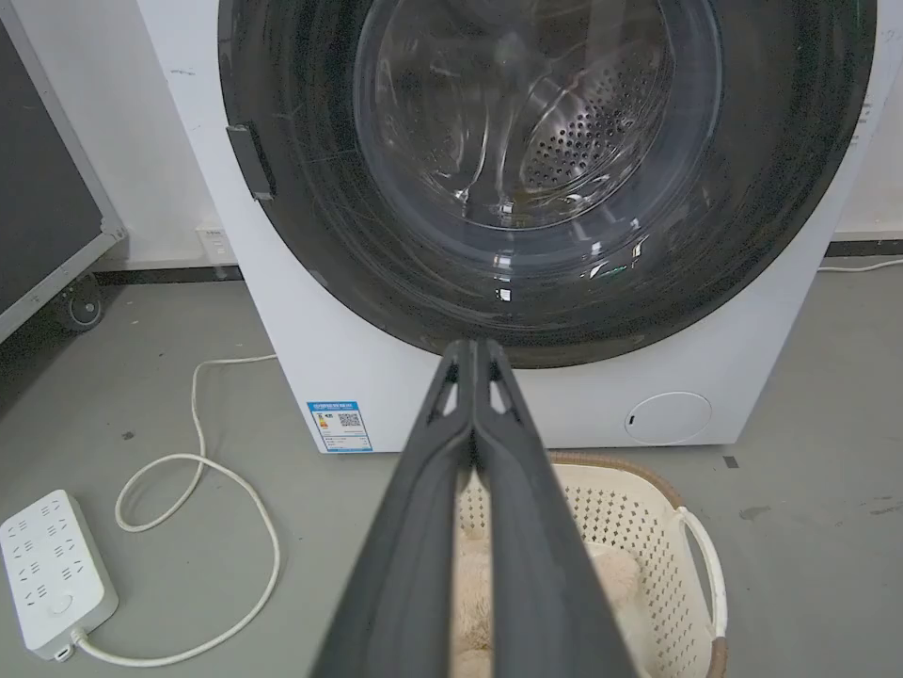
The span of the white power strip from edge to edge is 10.9 cm.
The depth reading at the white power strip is 55.2 cm.
